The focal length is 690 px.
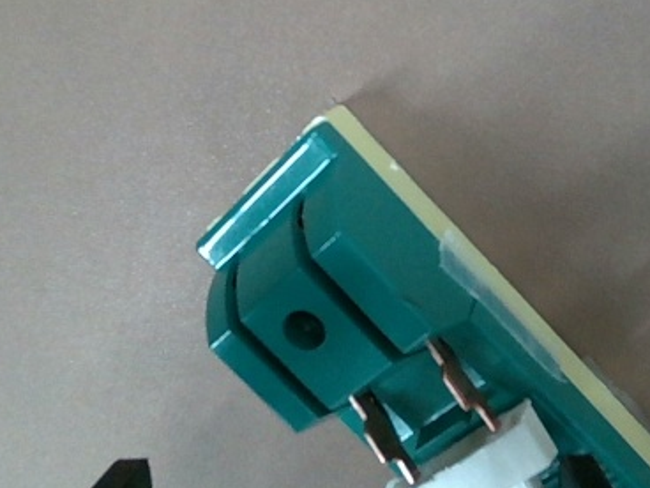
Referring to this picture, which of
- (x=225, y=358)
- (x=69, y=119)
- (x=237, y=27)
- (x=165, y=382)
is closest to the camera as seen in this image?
(x=225, y=358)

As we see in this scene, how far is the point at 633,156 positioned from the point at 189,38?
111 millimetres

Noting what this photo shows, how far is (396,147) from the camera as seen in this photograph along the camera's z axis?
0.166 meters

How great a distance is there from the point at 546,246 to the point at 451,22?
0.059 metres

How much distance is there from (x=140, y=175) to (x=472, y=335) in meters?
0.102

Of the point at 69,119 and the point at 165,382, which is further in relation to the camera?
the point at 165,382

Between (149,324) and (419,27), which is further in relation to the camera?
(149,324)

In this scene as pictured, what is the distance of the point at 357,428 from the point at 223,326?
0.039 metres

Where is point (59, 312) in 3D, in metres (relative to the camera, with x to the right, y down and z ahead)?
(-0.080, 0.020, 0.217)

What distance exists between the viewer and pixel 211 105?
0.178 meters

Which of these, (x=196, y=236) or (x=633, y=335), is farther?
(x=196, y=236)

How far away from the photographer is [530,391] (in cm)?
14.4

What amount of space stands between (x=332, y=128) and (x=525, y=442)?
0.078 m

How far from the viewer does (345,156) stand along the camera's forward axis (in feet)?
0.489

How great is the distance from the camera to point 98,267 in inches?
8.13

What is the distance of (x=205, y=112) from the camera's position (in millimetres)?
179

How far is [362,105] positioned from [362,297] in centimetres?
5.6

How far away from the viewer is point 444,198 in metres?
0.167

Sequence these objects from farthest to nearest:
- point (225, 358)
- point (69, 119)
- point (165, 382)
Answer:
point (165, 382) > point (69, 119) > point (225, 358)

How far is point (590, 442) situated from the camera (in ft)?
0.474

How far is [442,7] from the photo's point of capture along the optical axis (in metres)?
0.152

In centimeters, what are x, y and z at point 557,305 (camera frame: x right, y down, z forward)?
(5.9, 1.5, 16.8)

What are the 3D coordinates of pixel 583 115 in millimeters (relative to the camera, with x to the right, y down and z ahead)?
(59, -29, 150)
